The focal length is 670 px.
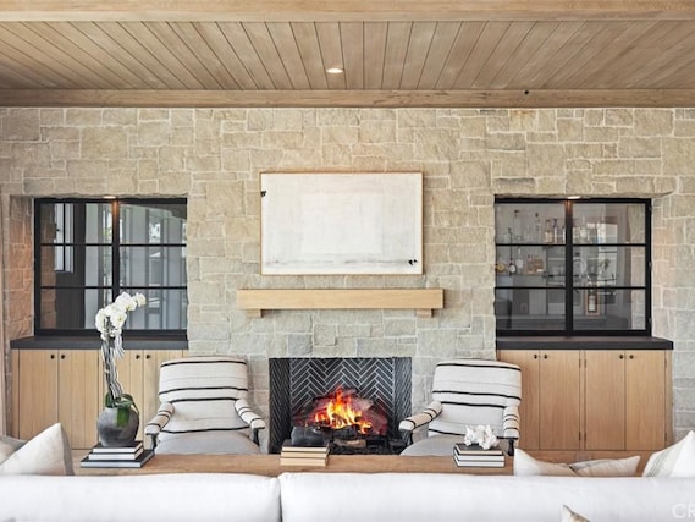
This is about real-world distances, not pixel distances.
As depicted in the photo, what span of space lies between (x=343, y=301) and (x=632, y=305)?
7.47ft

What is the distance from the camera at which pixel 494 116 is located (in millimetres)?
4726

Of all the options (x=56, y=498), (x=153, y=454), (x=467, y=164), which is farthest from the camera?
(x=467, y=164)

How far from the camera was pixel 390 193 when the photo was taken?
4705 millimetres

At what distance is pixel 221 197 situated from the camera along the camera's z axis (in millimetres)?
4757

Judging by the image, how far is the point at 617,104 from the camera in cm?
464

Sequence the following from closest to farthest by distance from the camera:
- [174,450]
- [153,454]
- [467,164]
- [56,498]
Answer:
1. [56,498]
2. [153,454]
3. [174,450]
4. [467,164]

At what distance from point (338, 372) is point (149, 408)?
1.40 metres

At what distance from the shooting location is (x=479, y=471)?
2.98 m

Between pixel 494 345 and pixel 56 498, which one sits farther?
pixel 494 345

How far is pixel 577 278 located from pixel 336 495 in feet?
11.9

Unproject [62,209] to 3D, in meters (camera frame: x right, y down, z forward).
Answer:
(-2.19, -0.39, 5.18)

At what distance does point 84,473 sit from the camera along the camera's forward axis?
9.55 ft

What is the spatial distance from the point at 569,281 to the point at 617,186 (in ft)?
2.68

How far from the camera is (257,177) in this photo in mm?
4736

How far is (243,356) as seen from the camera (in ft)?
15.7

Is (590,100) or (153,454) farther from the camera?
(590,100)

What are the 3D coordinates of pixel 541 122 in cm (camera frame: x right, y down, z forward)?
(137, -97, 473)

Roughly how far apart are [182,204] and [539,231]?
2.74 metres

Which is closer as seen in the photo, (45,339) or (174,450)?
(174,450)

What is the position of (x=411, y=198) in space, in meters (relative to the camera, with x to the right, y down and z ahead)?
(0.45, -0.44, 4.71)

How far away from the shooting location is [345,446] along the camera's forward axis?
4.78 m

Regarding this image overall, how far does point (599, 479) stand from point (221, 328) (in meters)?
3.16
